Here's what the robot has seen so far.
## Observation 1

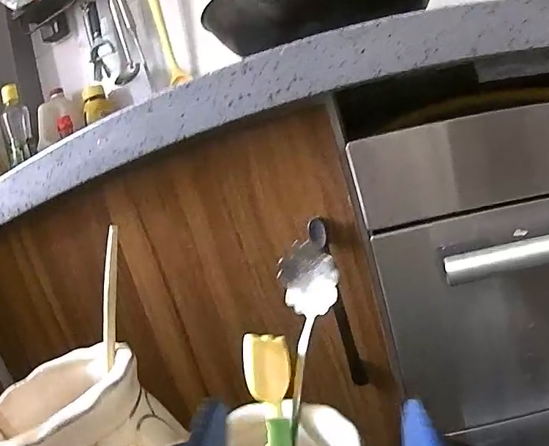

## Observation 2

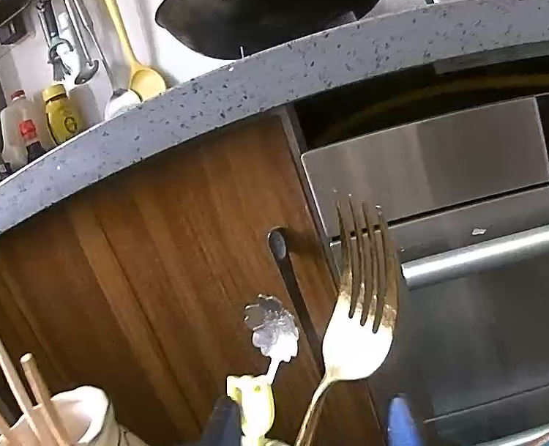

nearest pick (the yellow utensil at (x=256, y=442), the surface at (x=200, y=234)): yellow utensil at (x=256, y=442)
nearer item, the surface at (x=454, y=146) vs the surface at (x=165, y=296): surface at (x=454, y=146)
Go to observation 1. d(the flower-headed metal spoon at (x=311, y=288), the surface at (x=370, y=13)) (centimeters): 50
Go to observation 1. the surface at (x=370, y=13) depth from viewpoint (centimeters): 55
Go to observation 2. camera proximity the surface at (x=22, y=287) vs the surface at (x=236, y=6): surface at (x=22, y=287)
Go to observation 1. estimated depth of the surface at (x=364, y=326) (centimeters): 37
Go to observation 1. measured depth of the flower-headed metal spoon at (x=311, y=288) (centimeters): 17
